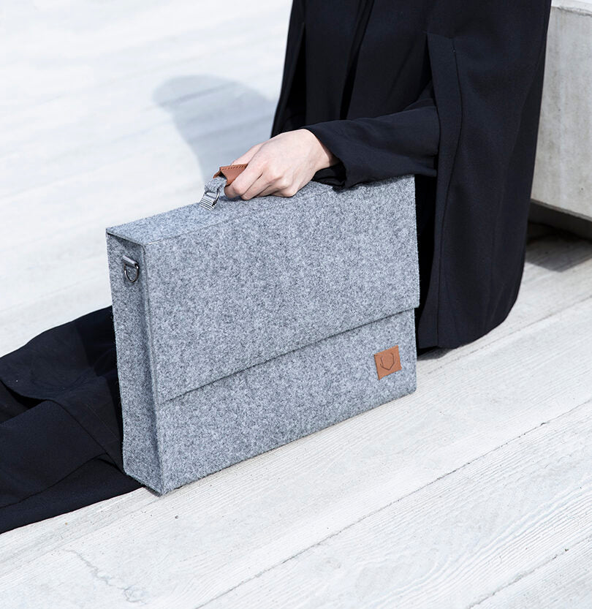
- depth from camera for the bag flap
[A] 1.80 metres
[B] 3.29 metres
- [A]
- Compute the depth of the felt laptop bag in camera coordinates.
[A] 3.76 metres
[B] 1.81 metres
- [B]
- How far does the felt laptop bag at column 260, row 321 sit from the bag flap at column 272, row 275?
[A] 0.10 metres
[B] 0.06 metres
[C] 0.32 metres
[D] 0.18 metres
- [B]
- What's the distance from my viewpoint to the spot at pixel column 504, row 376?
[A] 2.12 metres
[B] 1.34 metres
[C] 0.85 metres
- [A]
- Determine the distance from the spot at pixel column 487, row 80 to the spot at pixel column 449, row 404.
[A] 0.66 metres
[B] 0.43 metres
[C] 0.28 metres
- [B]
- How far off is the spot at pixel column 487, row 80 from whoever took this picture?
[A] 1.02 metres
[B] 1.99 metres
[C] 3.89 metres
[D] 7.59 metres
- [B]
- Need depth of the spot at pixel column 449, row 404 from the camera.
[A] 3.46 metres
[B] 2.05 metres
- [B]
